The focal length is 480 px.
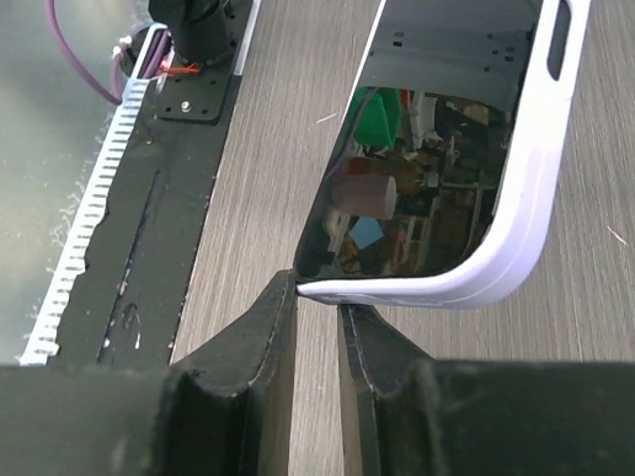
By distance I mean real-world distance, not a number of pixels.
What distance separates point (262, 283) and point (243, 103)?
206mm

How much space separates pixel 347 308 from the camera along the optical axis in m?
0.117

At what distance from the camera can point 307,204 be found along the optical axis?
455 millimetres

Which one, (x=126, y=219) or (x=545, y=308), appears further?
(x=126, y=219)

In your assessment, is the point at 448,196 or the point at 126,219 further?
the point at 126,219

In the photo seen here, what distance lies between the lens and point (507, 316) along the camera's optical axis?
396mm

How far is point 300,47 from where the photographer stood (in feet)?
1.778

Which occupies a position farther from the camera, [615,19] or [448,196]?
[615,19]

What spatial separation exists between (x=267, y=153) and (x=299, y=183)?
50mm

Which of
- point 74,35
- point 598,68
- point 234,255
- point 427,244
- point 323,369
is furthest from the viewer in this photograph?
point 74,35

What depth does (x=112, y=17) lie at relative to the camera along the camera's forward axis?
58.6 cm

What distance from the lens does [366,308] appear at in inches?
4.57

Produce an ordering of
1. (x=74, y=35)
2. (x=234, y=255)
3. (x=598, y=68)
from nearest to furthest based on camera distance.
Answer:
(x=234, y=255), (x=598, y=68), (x=74, y=35)

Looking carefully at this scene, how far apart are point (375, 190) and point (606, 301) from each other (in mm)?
358

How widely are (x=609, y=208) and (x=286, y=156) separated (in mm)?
305

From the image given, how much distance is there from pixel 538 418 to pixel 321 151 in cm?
45.8

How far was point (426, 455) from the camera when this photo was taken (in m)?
0.036

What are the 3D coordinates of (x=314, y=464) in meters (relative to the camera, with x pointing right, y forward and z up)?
(-0.002, 0.360, -0.169)

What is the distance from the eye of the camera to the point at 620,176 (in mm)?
442

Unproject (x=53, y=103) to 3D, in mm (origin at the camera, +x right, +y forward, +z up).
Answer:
(-291, 531, 148)

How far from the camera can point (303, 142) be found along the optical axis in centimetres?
48.6

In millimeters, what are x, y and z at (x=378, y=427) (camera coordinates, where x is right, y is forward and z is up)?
(6, 47, -19)

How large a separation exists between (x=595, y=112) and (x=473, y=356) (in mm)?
284
